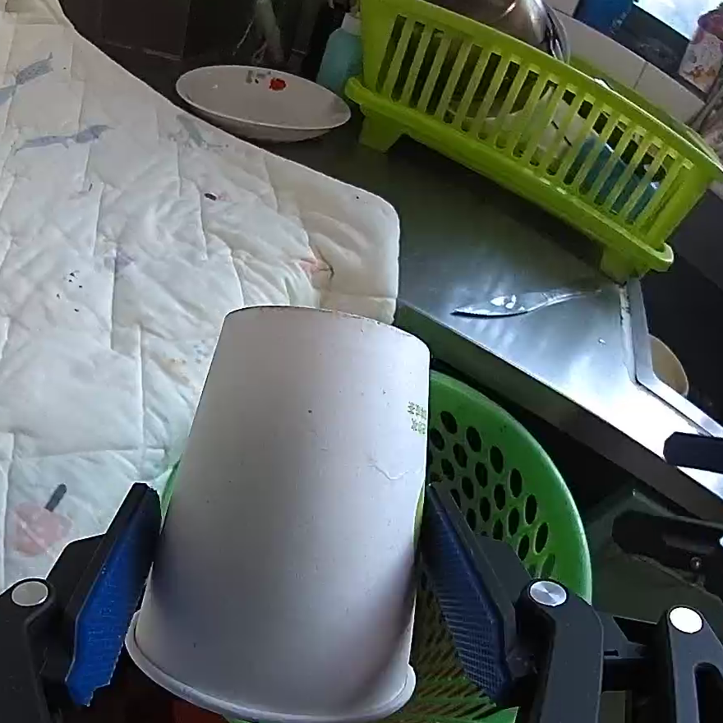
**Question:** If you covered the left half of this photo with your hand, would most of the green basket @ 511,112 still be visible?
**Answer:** yes

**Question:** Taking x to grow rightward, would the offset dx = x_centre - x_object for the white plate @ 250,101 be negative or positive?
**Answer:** positive

